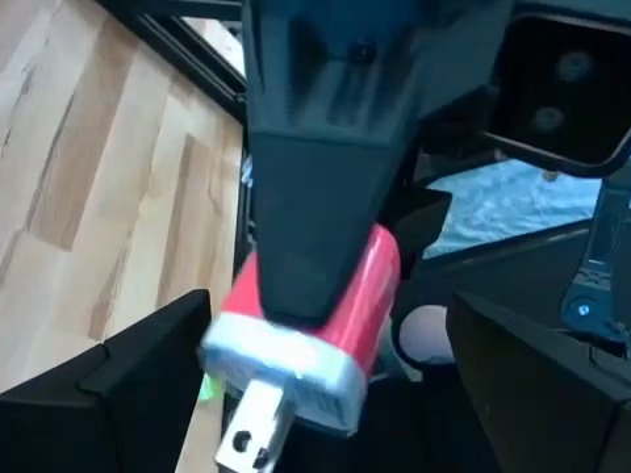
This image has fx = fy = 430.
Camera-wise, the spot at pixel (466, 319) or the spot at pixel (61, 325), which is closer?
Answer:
The spot at pixel (466, 319)
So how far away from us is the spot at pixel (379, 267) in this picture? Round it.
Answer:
Approximately 9 cm
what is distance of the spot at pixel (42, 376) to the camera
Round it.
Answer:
Approximately 6 cm
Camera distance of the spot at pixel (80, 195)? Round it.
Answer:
Approximately 37 cm
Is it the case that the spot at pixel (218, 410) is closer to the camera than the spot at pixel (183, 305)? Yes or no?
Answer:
No
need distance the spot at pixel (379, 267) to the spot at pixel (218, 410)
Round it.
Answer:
Approximately 37 cm
